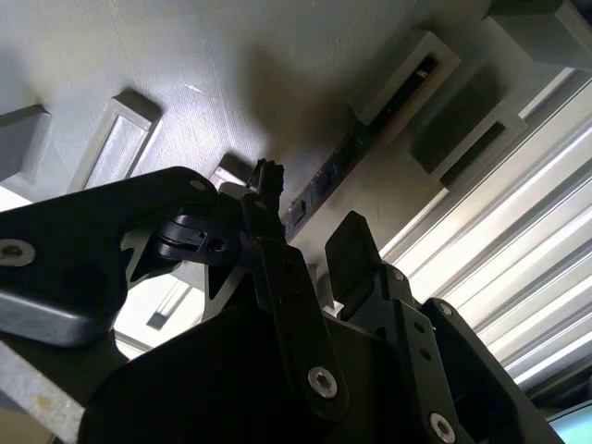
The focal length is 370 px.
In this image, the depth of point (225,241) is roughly 112 millimetres.
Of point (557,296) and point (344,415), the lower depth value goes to point (344,415).
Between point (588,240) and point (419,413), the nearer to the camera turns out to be point (419,413).
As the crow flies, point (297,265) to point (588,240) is 183 millimetres.
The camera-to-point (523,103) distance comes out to 149 millimetres.
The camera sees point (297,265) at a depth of 91 millimetres.
